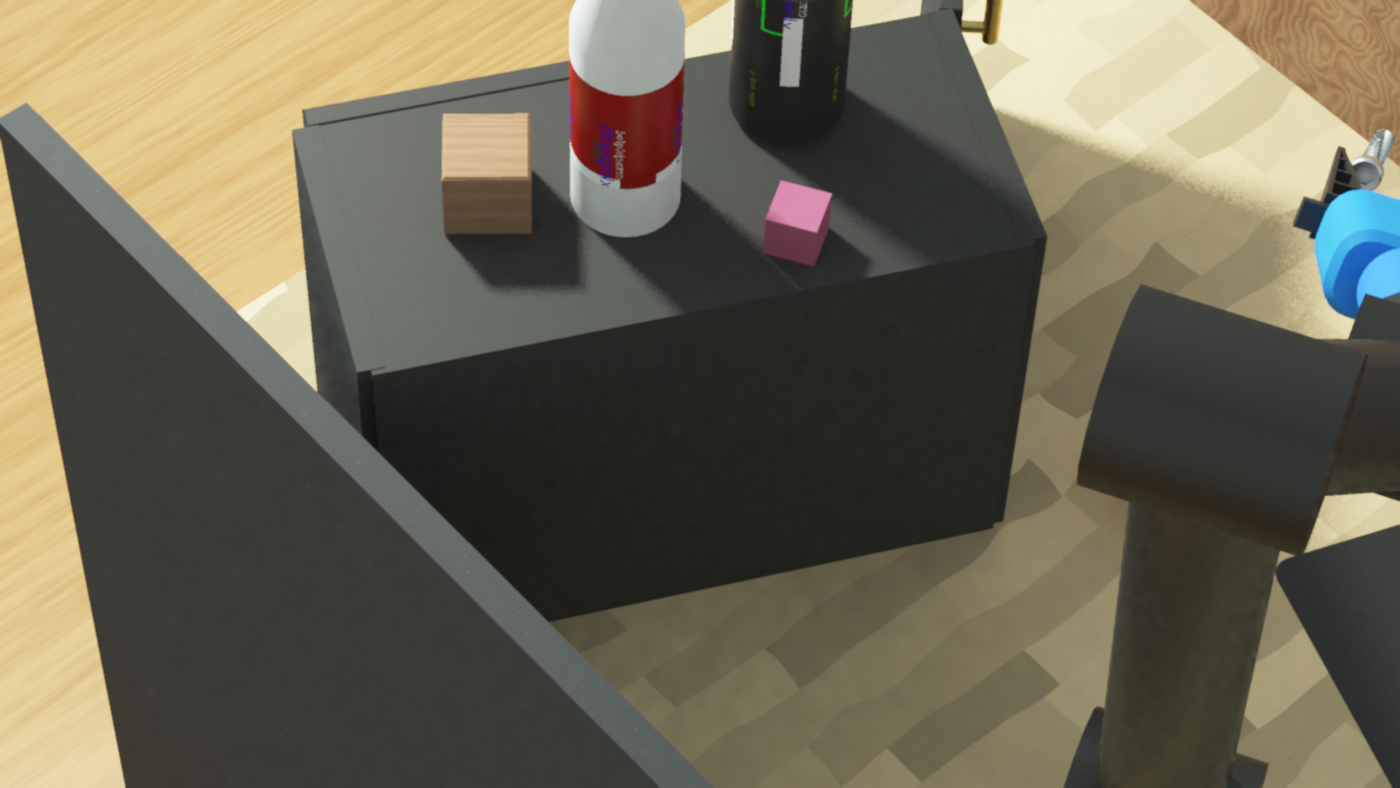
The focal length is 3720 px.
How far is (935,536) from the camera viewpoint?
222.1 centimetres

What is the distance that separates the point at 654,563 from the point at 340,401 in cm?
21.2

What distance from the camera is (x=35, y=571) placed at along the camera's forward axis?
2.970 metres

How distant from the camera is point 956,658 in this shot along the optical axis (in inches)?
85.62

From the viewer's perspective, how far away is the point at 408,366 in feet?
6.419

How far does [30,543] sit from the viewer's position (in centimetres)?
298.7

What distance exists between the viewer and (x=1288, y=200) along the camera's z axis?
239.2 cm

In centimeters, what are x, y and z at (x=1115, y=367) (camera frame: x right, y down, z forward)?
(16.3, -1.0, 146.1)

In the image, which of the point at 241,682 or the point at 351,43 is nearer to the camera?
the point at 241,682

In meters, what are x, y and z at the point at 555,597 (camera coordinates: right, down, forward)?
(-0.084, 0.118, 2.164)

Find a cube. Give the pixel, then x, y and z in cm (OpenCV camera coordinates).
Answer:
[486,173], at (-11.3, -11.7, 197.6)

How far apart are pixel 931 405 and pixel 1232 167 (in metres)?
0.396

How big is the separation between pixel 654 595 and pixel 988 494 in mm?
206

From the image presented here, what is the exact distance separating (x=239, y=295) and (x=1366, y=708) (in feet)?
4.202

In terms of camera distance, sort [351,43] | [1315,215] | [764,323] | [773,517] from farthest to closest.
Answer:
1. [351,43]
2. [773,517]
3. [764,323]
4. [1315,215]

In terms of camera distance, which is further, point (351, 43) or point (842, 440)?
point (351, 43)

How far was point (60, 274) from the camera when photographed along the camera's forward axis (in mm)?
2113

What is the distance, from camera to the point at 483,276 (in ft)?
6.542
